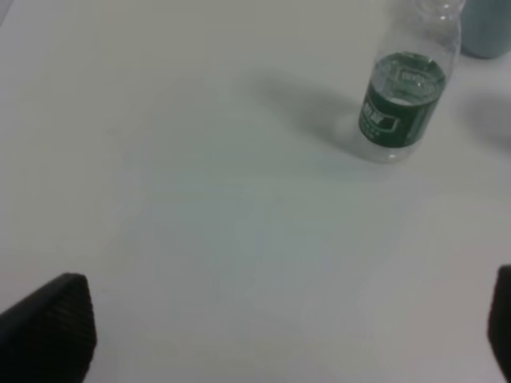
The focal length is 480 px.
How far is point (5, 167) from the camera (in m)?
0.403
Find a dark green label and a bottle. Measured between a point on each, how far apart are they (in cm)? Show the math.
Dark green label: at (407, 85), depth ≈ 34.3 cm
Bottle: at (417, 56), depth ≈ 33.1 cm
Difference across the image ≈ 1.8 cm
Depth difference = 34.3 - 33.1 = 1.2 cm
Distance = sqrt(difference across the image^2 + depth difference^2) = sqrt(1.8^2 + 1.2^2) = 2.2 cm
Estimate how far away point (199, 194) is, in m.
0.396
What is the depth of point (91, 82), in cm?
47.2
